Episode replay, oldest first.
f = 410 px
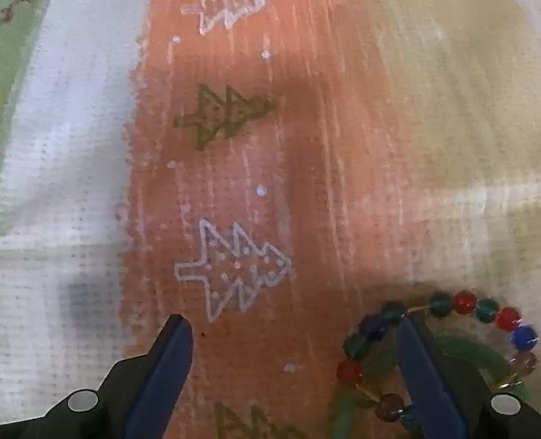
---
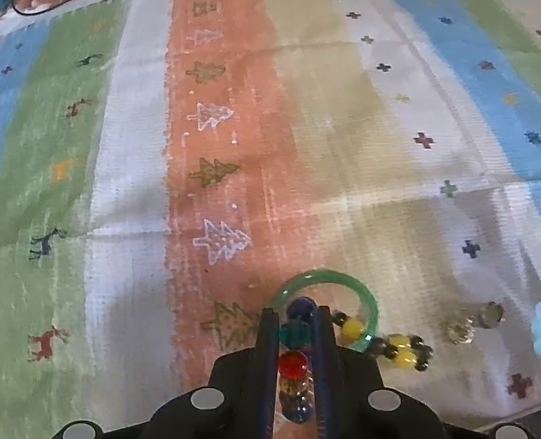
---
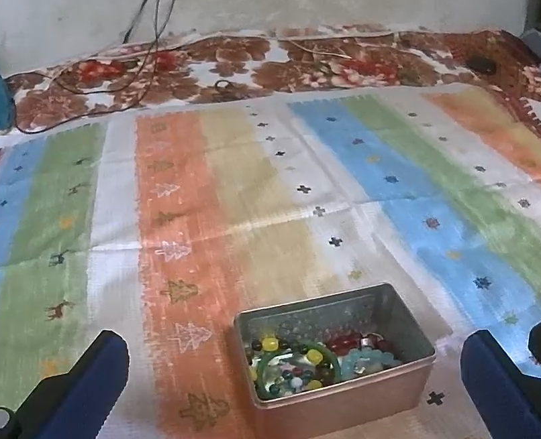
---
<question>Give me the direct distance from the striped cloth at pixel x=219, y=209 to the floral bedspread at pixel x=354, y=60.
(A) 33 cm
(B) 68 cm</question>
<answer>(B)</answer>
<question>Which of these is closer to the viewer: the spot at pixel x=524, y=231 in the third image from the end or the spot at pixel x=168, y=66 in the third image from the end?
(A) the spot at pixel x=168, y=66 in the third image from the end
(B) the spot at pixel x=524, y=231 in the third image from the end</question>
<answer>(B)</answer>
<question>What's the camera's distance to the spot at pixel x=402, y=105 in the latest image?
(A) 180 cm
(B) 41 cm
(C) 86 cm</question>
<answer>(C)</answer>
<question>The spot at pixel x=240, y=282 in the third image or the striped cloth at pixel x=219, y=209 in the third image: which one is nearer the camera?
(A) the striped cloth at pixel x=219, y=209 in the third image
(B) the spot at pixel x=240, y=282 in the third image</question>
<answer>(B)</answer>
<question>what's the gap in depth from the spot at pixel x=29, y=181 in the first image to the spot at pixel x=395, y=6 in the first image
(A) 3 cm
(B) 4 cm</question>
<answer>(A)</answer>
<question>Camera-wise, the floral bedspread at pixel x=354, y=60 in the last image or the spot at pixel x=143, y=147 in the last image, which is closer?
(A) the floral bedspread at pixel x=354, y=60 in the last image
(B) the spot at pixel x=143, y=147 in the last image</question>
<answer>(B)</answer>
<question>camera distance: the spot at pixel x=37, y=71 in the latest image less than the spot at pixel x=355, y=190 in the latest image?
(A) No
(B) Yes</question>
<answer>(A)</answer>
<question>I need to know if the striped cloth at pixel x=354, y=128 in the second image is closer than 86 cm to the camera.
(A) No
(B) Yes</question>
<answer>(B)</answer>
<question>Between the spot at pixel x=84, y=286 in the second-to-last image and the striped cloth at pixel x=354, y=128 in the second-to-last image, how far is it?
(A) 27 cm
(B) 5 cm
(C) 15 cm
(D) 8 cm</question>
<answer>(A)</answer>
